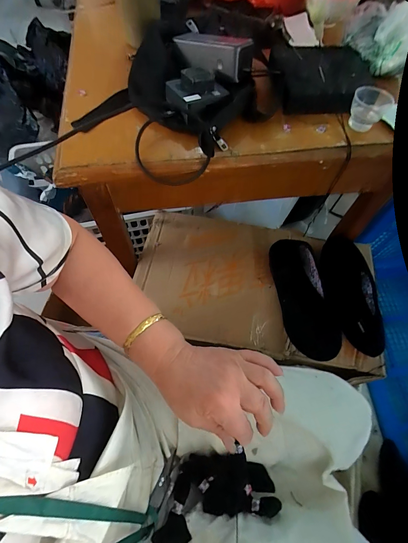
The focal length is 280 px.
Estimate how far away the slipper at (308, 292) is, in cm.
58.2
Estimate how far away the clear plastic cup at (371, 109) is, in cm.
43.6
